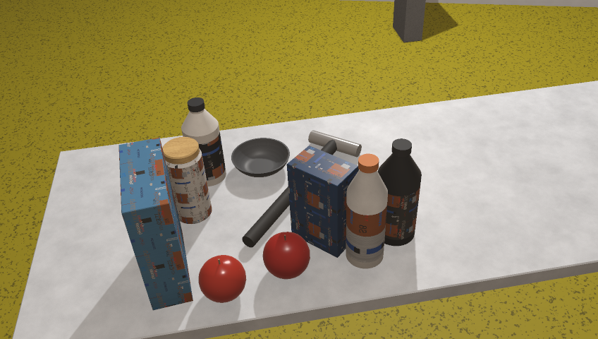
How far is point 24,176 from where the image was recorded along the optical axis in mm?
2227

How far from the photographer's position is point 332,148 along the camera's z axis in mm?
1157

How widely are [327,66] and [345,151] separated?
5.580ft

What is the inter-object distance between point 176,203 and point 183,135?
0.13 m

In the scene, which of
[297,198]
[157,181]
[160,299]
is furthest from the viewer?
[297,198]

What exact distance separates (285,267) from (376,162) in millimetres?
216

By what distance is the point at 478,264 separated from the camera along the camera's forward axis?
3.059ft

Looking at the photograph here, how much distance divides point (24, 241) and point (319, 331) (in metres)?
1.07

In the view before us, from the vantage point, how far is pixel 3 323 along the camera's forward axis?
1684mm

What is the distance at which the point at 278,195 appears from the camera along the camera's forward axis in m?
1.08

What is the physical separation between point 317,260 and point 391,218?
14.0 cm

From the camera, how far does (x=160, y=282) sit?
33.64 inches

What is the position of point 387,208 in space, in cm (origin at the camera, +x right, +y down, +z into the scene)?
(14.3, 6.3, 92.6)

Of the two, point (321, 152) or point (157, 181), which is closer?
point (157, 181)

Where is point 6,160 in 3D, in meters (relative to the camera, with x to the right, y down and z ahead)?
(-1.177, -0.035, 2.310)

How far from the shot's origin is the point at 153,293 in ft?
2.84

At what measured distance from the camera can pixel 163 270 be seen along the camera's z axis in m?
0.84

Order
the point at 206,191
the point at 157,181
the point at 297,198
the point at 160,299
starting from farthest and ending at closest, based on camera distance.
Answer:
the point at 206,191 > the point at 297,198 > the point at 160,299 > the point at 157,181

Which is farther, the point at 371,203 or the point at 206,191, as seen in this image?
the point at 206,191

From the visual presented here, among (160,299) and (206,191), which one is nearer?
(160,299)

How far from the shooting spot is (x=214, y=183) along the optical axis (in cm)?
111.4

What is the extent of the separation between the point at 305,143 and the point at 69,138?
1.55 metres

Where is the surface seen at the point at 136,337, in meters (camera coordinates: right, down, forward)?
(-0.241, 0.248, 0.851)
